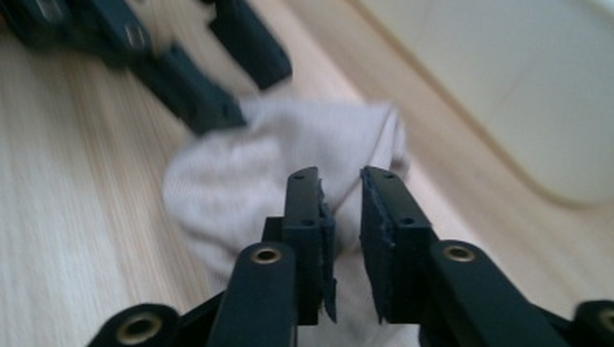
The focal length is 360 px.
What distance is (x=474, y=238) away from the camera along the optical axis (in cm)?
14.7

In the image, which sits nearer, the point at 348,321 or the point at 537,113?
the point at 348,321

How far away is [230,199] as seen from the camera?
4.49 inches

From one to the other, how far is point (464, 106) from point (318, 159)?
4.08 inches

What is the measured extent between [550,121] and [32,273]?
199mm

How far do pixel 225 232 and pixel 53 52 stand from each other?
14.7 centimetres

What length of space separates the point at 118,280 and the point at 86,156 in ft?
0.186

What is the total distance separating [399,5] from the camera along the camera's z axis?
0.190 meters

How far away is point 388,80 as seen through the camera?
194mm

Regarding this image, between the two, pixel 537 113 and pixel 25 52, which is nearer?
pixel 537 113

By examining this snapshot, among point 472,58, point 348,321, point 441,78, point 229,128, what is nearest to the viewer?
point 348,321

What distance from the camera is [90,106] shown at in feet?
0.533

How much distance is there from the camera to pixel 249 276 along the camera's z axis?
2.24 inches

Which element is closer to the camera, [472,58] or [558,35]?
[558,35]

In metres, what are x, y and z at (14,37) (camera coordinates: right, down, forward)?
(-0.148, -0.069, 0.181)

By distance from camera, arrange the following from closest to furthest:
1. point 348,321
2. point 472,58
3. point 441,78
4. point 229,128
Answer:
1. point 348,321
2. point 229,128
3. point 472,58
4. point 441,78

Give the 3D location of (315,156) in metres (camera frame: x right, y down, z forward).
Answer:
(0.003, -0.006, 0.115)

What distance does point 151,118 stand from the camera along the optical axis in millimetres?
163

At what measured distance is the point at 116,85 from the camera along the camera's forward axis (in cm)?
17.1

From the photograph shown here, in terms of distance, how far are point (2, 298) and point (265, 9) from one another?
18.7 centimetres

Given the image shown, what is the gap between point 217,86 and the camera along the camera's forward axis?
0.439 feet

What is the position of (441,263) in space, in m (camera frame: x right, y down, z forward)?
(0.022, 0.015, 0.060)

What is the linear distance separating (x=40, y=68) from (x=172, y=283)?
0.422ft
